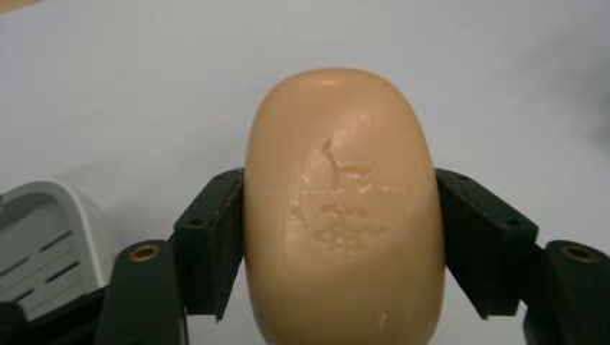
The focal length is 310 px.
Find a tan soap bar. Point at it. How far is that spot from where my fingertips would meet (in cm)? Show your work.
Where the fingertips would meet: at (331, 193), depth ≈ 11.4 cm
Tan soap bar: at (344, 226), depth ≈ 7.4 cm
Forward = object depth - fingertip depth = 7.4 - 11.4 = -4.0 cm
Right of the fingertips ≈ 0.0 cm
Down from the fingertips ≈ 0.5 cm
Total distance = sqrt(forward^2 + right^2 + down^2) = sqrt((-4.0)^2 + 0.0^2 + 0.5^2) = 4.0 cm
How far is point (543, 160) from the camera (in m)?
0.226
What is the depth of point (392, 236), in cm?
7.4
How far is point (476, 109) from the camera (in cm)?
24.4
